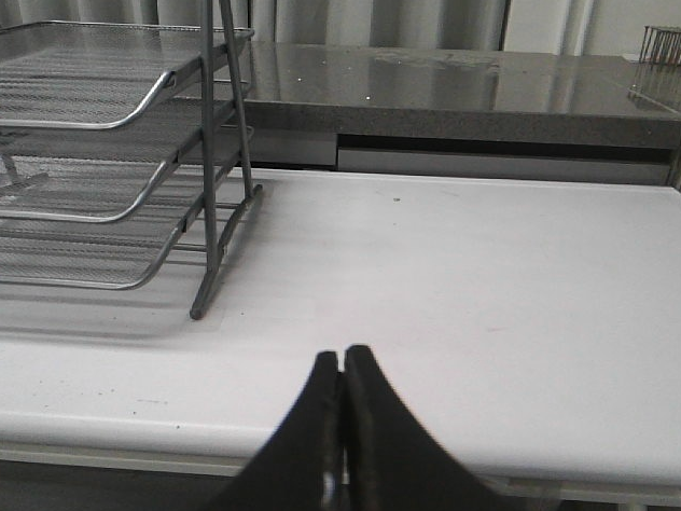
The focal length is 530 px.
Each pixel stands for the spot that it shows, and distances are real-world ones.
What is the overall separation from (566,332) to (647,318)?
77mm

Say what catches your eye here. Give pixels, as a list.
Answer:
- rack [127,160]

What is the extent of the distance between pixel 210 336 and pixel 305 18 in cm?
95.6

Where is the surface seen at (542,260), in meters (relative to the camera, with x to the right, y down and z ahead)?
(0.200, 0.005, 0.523)

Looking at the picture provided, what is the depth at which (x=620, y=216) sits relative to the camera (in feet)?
2.02

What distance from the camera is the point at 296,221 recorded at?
0.60 m

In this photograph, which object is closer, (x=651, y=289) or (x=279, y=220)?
(x=651, y=289)

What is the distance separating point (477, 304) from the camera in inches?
17.91

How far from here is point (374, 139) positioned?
27.66 inches

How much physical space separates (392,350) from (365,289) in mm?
88

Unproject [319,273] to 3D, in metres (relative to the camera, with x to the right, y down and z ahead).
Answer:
(-0.020, 0.017, 0.500)

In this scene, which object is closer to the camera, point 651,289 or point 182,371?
point 182,371

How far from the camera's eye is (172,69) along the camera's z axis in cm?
36.6

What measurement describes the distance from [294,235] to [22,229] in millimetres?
266

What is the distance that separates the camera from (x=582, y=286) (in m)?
0.48

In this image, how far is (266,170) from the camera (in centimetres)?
74.1

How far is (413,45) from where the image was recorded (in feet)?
3.92

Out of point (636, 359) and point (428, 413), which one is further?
point (636, 359)
